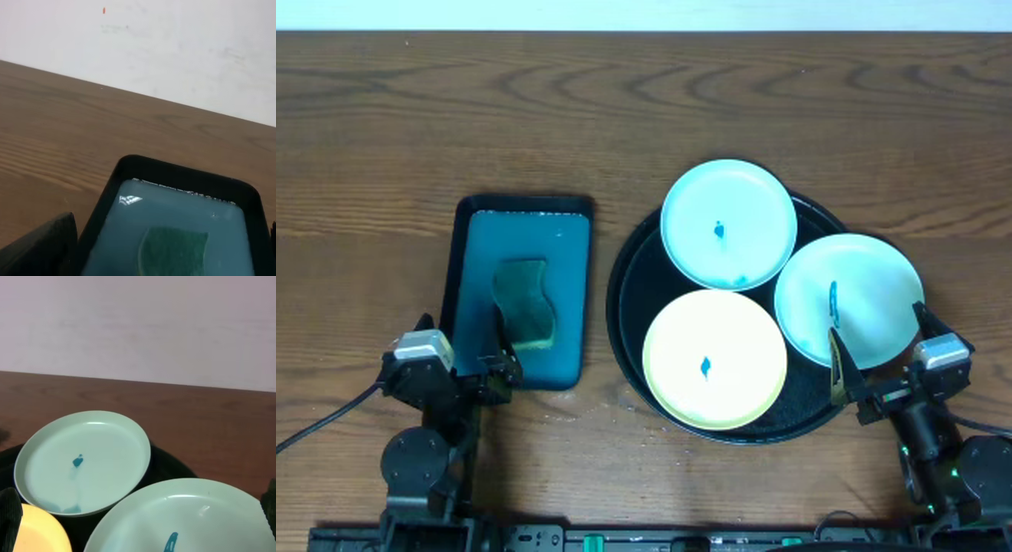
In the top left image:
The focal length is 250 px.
Is the rectangular teal tray @ 185,222 right of the gripper or left of it?
(A) right
(B) left
Answer: (A)
How much further along its pointing direction must the tool tip go to reach the level of the rectangular teal tray @ 185,222?
(A) 6.1 cm
(B) 9.7 cm
(C) 24.8 cm
(D) 15.5 cm
Answer: (D)
